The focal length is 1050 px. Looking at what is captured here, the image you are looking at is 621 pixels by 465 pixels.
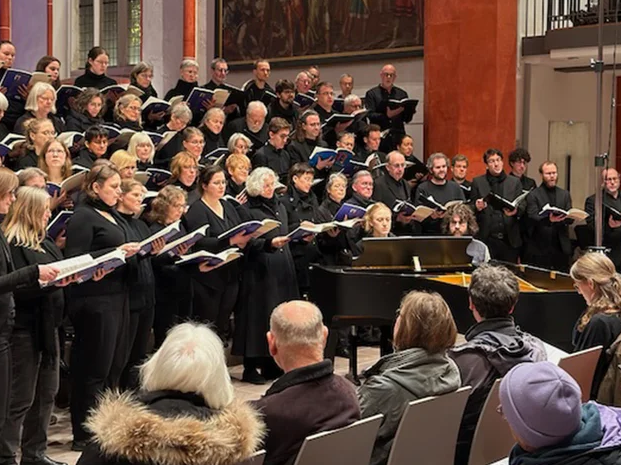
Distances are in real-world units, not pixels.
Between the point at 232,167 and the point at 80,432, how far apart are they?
2471mm

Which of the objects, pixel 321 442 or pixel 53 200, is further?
pixel 53 200

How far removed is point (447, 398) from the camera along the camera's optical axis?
358 cm

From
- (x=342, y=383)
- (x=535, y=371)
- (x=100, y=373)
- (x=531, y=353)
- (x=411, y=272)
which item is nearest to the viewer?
(x=535, y=371)

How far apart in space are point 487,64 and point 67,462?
7.41 metres

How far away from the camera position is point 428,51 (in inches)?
463

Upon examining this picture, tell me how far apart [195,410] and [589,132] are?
10.8 metres

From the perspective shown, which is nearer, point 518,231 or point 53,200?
point 53,200

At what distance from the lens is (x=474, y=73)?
11.4m

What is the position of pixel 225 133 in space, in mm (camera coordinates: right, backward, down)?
(-764, -9431, -889)

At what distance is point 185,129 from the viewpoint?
7765mm

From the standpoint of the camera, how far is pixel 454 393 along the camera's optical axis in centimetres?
361

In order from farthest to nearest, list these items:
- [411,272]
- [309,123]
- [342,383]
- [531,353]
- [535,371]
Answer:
[309,123], [411,272], [531,353], [342,383], [535,371]

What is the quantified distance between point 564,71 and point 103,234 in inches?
324

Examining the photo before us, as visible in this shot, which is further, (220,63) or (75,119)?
(220,63)

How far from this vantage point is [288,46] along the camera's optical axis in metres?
13.6

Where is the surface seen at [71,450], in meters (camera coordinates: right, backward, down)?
(-1.28, -5.61, 1.16)

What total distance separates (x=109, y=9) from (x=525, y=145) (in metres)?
7.14

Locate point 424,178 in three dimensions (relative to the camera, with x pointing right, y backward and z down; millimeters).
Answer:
(1079, -9965, -511)

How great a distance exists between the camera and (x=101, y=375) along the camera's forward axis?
5382mm

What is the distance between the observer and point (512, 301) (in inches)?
167

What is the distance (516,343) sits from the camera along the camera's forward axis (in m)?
4.06

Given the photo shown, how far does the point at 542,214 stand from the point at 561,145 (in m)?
3.65
